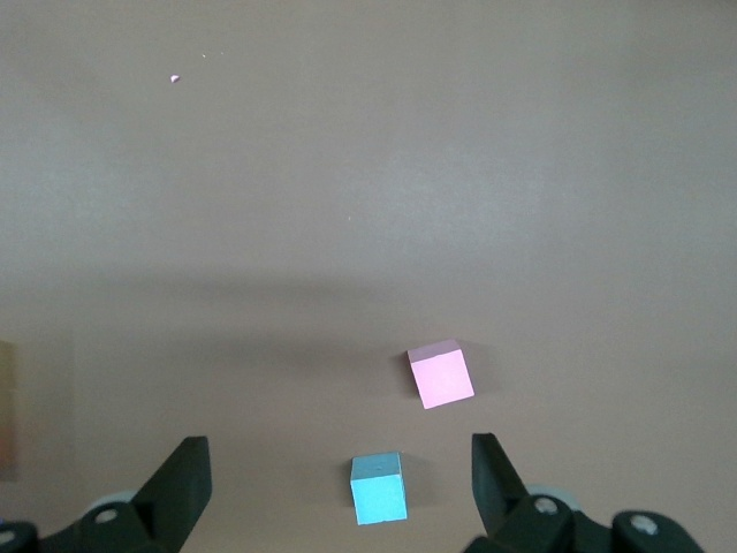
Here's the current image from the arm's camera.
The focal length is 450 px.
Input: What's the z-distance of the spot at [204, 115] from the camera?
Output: About 55.3 cm.
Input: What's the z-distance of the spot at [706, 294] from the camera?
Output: About 56.4 cm.
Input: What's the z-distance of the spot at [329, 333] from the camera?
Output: About 57.7 cm.
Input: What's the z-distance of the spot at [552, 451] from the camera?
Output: About 58.7 cm.
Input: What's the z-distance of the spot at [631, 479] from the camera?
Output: About 58.9 cm.
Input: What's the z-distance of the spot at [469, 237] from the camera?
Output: About 56.3 cm.
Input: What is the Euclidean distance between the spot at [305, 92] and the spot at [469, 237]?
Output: 27.2 cm
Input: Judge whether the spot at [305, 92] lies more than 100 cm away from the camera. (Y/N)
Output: N
